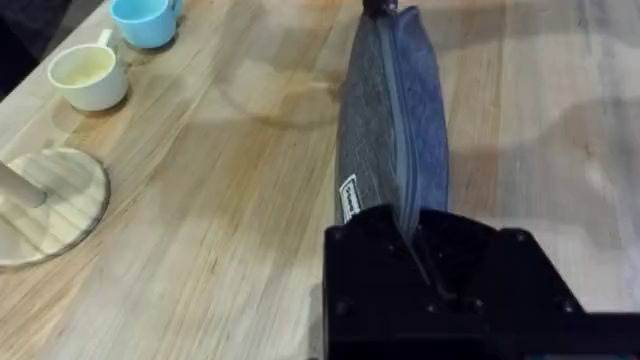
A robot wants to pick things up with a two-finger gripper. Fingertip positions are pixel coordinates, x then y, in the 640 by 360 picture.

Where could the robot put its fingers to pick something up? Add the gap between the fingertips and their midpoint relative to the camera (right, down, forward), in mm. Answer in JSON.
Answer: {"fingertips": [[56, 108], [140, 70]], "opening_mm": 79, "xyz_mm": [-202, -88, 338]}

